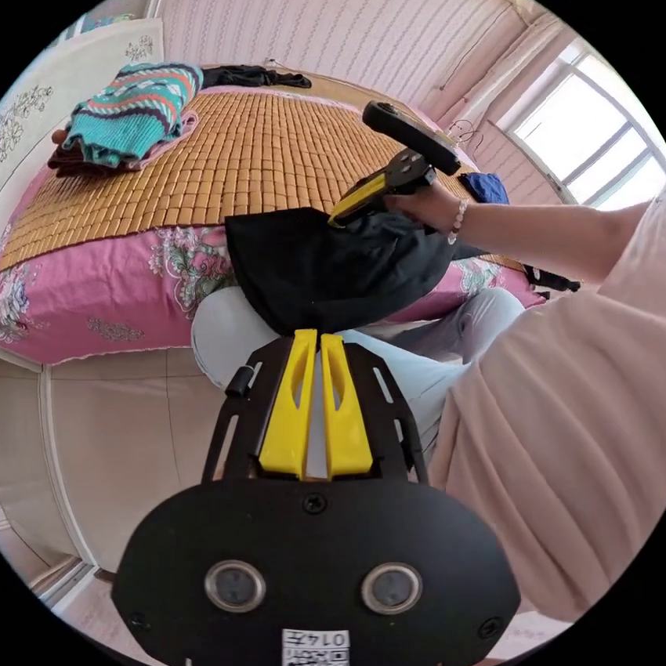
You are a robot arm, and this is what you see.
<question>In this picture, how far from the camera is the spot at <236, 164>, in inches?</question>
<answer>16 inches</answer>
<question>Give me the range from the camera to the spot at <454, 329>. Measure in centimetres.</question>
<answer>70 centimetres</answer>
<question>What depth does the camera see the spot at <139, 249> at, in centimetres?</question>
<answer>29 centimetres</answer>
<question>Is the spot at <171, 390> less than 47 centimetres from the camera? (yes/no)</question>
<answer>no</answer>
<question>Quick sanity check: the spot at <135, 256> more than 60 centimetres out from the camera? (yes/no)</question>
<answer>no</answer>
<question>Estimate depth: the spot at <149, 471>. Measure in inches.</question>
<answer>24 inches</answer>
